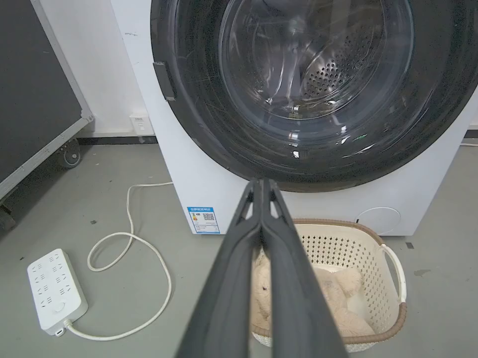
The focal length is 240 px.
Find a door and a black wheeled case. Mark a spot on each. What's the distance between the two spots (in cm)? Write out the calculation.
Door: at (449, 99), depth: about 36.9 cm
Black wheeled case: at (6, 95), depth: about 73.9 cm
Offset across the image: about 113.6 cm
Depth offset = 73.9 - 36.9 = 37.0 cm
Straight-line distance = sqrt(offset across the image^2 + depth offset^2) = sqrt(113.6^2 + 37.0^2) = 119.5 cm
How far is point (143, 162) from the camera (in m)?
1.07
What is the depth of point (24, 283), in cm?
64.0
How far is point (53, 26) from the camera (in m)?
0.88
